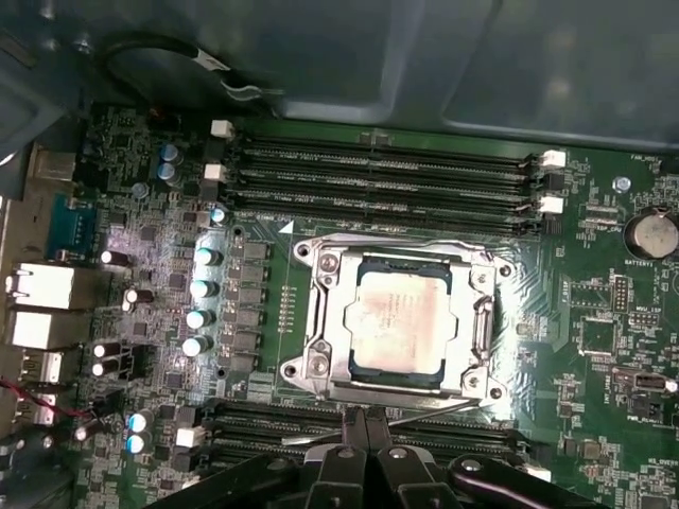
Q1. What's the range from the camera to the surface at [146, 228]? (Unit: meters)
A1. 0.201

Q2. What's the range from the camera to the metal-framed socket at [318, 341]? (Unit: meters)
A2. 0.193

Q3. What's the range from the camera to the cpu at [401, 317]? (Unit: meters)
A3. 0.188

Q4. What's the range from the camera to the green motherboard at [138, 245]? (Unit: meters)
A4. 0.201

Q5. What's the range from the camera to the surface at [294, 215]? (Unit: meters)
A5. 0.200

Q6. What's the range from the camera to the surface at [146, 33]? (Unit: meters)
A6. 0.146

